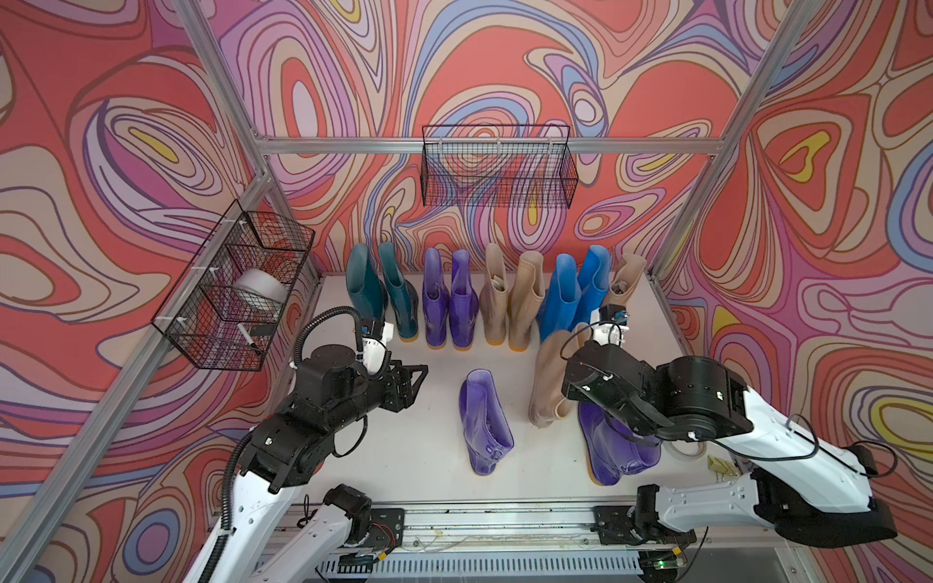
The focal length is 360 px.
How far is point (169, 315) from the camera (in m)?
0.637
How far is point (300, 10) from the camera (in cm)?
72.5
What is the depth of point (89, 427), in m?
0.511
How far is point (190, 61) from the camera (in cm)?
72.2
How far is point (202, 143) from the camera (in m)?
0.746
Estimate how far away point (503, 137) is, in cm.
92.7
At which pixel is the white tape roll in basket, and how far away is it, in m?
(258, 282), 0.749 m
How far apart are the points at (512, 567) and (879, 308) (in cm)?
78.4
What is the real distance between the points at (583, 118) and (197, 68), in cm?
86.7
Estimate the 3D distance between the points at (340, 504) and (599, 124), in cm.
102.9
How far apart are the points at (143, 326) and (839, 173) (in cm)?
125.6
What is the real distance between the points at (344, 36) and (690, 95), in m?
0.779
